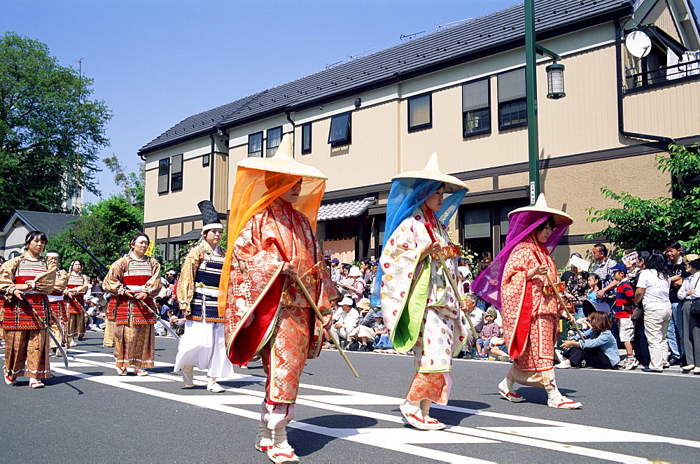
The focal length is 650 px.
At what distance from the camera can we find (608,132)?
15.0m

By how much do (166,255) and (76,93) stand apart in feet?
81.0

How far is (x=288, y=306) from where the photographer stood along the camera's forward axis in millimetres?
4688

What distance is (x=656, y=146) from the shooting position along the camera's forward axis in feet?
46.7

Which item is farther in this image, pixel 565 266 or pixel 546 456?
pixel 565 266

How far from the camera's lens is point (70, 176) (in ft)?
159

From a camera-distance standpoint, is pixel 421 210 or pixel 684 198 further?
pixel 684 198

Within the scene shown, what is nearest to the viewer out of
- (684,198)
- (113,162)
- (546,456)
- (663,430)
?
(546,456)

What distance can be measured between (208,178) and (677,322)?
20335 millimetres

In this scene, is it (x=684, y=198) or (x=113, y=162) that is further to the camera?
(x=113, y=162)

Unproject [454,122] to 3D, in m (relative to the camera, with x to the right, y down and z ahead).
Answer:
(2.93, -3.08, 18.16)

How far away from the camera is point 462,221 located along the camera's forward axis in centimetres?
1791

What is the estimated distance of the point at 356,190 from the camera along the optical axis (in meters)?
20.8

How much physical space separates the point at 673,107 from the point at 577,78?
2.40 m

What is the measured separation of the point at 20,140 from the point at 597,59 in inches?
1598

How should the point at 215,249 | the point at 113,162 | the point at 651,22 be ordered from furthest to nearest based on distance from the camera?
the point at 113,162, the point at 651,22, the point at 215,249

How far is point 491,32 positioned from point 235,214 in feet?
49.9

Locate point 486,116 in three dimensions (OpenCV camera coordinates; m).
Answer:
(3.66, -3.10, 17.42)

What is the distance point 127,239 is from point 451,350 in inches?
1166

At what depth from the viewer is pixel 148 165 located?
31078mm

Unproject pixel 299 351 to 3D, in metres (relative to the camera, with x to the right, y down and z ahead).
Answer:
(-0.36, 0.86, 4.68)

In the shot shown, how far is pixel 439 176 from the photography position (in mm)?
5809

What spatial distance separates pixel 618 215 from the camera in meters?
13.5
